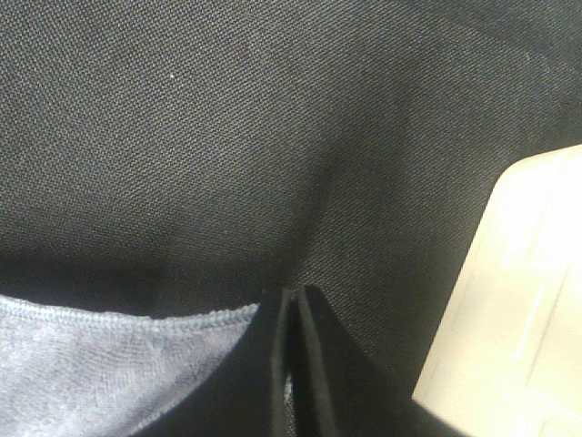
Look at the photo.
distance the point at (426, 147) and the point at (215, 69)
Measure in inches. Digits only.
4.8
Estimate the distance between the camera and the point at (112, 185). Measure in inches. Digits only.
8.5
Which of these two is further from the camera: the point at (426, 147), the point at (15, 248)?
point at (426, 147)
